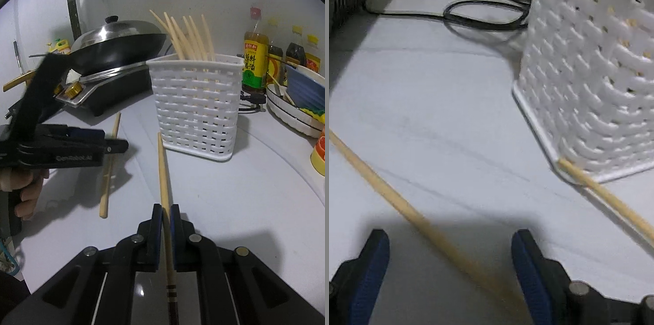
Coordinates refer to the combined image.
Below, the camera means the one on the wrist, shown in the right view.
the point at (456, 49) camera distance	23.9cm
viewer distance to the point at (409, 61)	22.0cm
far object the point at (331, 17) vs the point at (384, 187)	the point at (331, 17)
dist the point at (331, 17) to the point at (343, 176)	16.8cm
